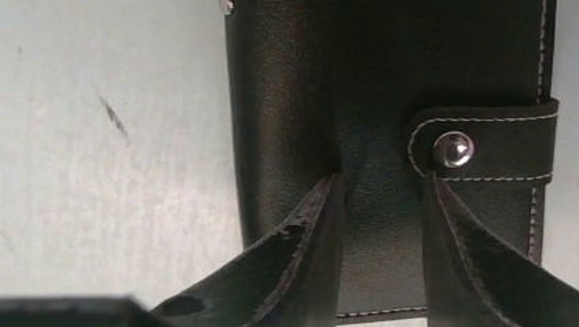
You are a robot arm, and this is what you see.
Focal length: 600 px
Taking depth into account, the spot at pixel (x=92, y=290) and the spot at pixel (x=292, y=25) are 0.10 metres apart.
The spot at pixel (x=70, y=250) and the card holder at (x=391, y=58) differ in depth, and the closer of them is the card holder at (x=391, y=58).
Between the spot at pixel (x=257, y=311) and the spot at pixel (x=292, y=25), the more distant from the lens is the spot at pixel (x=292, y=25).
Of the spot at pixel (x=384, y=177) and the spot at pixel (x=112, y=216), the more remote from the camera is the spot at pixel (x=112, y=216).
